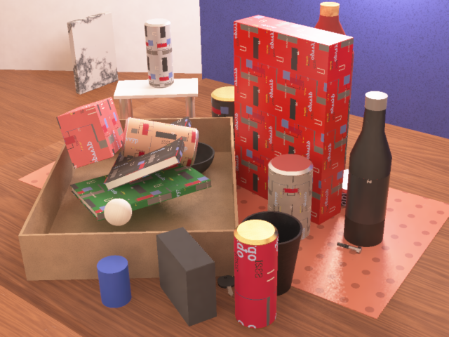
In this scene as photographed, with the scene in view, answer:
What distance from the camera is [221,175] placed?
3.834 ft

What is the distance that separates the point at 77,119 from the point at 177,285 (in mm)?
331

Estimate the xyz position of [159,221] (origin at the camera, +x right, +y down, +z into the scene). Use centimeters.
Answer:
(-10.5, 8.5, 103.4)

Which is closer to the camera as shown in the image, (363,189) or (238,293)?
(238,293)

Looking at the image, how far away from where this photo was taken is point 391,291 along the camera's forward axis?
86.9 cm

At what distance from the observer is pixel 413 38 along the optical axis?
1267 millimetres

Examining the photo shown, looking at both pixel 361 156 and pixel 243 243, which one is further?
pixel 361 156

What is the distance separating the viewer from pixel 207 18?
1.577m

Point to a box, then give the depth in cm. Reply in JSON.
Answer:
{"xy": [91, 132], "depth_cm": 99.9}

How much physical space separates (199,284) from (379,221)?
1.011 ft

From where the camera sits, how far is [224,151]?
1256 millimetres

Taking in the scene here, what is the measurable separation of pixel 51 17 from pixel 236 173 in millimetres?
3232

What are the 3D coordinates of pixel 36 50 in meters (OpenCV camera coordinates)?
(-1.207, -0.761, 4.128)

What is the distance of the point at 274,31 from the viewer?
3.126ft

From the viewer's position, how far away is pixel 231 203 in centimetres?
107.9

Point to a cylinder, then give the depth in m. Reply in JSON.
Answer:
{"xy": [114, 281], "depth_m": 0.832}

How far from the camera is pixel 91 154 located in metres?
1.006

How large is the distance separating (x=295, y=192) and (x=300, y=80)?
16.5 cm
